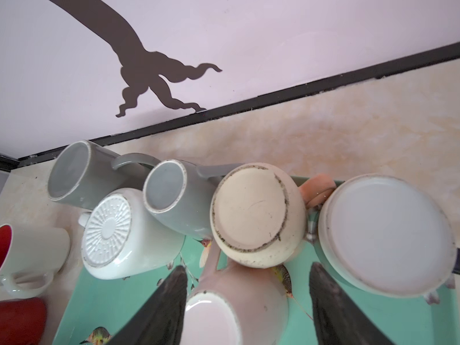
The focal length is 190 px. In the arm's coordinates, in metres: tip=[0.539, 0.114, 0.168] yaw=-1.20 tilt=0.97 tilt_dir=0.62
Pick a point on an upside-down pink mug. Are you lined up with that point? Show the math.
Upside-down pink mug: at (247, 295)
Spot straight below the gripper: (292, 273)
Offset right in the image ~ -0.025 m
Offset up in the image ~ -0.014 m
Image right, in the arm's axes = (cos(yaw), sin(yaw)) = (cos(-1.20), sin(-1.20)) = (0.362, -0.932)
Image up, in the arm's axes = (-sin(yaw), cos(yaw)) = (0.932, 0.362)
Move = offset right * image right + offset up * image up = -0.025 * (0.362, -0.932) + (-0.014) * (0.932, 0.362) = (-0.022, 0.018) m
Target = tip + move = (0.539, 0.114) + (-0.022, 0.018) = (0.517, 0.132) m
Length of the move = sqrt((-0.022)**2 + 0.018**2) = 0.028 m
Lined up (within 0.02 m)? 0.028 >= 0.02, so no
